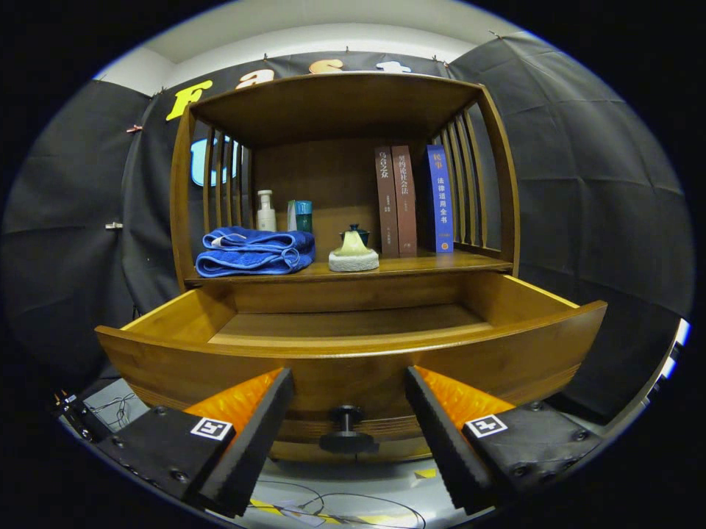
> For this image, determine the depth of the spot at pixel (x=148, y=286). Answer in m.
0.940 m from the camera.
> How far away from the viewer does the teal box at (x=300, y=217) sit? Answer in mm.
It's 521 mm away.
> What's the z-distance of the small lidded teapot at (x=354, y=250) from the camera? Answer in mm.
About 338 mm from the camera.
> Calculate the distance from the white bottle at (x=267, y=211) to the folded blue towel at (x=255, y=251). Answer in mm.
It comes to 227 mm.
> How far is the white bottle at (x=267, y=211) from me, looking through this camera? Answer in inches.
20.6 in.
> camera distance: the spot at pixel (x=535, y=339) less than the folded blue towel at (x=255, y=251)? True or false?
True
